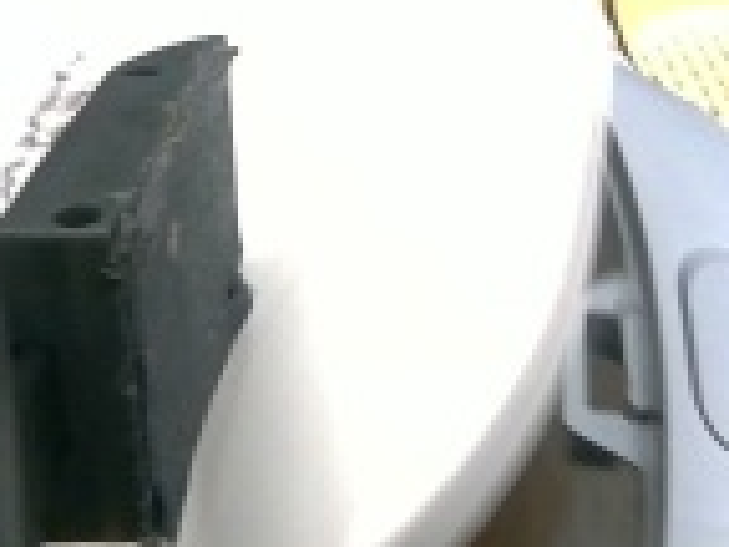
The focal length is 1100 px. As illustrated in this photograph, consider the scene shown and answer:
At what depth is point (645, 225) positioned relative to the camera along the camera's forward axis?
0.18m

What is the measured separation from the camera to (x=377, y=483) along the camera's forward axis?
0.10m

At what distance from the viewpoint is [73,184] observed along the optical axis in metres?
0.08

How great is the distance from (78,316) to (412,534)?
4.0 cm

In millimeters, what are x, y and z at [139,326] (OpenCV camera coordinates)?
(-16, 4, 79)

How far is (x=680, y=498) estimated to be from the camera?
15.0 centimetres

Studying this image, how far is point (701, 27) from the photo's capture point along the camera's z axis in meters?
0.48

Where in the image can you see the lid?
(367, 53)

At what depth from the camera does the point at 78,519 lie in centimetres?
8.4

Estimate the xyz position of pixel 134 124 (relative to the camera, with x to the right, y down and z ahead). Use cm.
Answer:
(-1.9, -1.2, 9.0)

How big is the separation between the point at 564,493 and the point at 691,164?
67 millimetres

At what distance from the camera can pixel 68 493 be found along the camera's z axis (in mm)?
83

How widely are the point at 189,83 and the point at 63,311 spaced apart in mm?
28

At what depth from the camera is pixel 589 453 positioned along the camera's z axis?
165mm
